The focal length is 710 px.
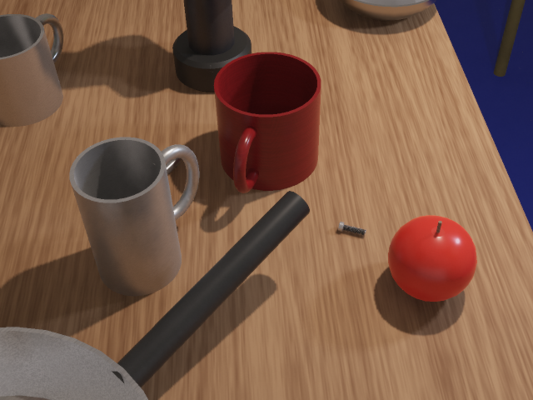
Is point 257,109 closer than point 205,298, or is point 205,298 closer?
point 205,298

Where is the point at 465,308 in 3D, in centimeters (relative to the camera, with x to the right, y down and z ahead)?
(14.6, 8.0, 51.8)

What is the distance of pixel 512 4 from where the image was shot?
1.57 m

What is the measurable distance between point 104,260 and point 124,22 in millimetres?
378

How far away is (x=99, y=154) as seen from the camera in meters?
0.50

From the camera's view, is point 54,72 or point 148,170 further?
point 54,72

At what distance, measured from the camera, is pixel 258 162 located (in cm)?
58.3

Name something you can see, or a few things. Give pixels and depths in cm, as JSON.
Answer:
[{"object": "bolt", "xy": [351, 228], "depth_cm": 56.7}]

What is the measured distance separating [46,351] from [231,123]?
0.735 feet

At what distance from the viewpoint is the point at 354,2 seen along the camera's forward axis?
74.8cm

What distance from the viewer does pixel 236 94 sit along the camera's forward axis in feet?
2.04

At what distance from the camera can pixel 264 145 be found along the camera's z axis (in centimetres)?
56.9

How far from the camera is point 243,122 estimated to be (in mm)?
557

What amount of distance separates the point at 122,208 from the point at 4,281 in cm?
14.7

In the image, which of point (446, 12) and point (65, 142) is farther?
point (446, 12)

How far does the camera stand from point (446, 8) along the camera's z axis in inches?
75.23

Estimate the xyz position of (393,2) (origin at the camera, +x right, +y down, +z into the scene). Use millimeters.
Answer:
(145, -224, 804)

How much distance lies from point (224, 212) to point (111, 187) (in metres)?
0.10
